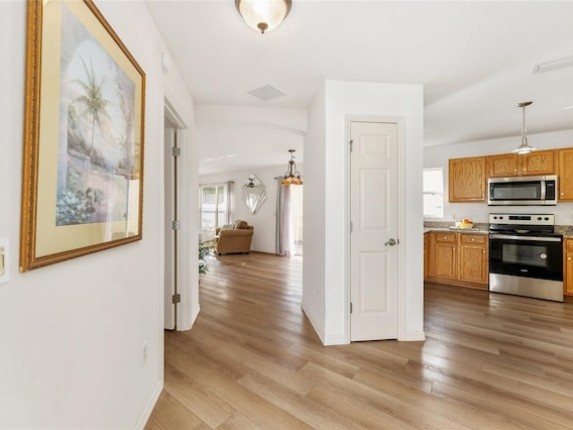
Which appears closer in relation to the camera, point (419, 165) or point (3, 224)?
point (3, 224)

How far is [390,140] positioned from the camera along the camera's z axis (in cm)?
267

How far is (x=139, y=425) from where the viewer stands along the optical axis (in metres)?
1.51

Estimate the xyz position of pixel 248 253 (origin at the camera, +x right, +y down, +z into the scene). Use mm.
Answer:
(-1068, 1080, 7799)

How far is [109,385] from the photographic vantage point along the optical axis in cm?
123

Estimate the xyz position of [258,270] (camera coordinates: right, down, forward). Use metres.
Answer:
(-0.57, 1.11, 5.67)

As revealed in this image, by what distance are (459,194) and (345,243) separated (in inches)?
129

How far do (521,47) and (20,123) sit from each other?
2.98m

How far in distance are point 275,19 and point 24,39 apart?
1.22 m

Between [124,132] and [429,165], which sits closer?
[124,132]

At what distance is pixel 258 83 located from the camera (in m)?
2.62

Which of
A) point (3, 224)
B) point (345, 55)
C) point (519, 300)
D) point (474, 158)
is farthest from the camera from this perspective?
point (474, 158)

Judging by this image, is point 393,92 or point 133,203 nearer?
point 133,203

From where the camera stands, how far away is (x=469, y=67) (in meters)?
2.39

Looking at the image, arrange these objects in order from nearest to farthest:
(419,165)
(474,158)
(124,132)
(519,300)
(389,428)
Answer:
1. (124,132)
2. (389,428)
3. (419,165)
4. (519,300)
5. (474,158)

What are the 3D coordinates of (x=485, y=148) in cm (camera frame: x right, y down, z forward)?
(328, -109, 472)

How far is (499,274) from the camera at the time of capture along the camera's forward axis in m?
4.15

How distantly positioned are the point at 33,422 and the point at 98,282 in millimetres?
476

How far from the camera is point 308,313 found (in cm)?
322

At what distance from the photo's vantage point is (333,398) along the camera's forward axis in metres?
1.85

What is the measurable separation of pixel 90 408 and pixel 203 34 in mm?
2164

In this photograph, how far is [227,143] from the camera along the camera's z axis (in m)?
5.28

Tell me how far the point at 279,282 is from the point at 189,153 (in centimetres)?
275
